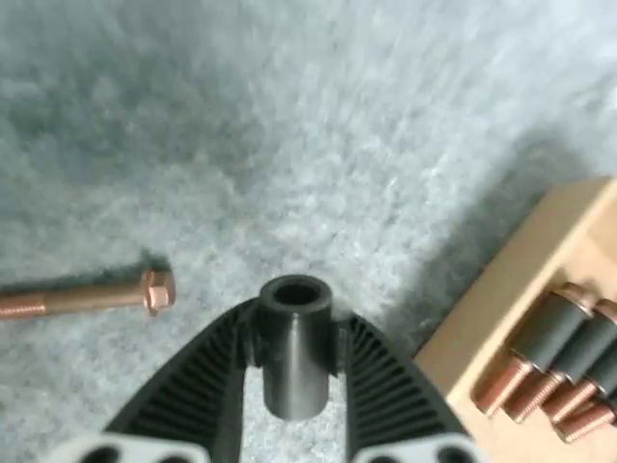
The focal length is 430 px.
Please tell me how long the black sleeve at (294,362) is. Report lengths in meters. Approximately 0.04 m
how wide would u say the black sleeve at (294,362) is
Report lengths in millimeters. Approximately 22 mm
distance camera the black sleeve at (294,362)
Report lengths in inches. Approximately 5 in
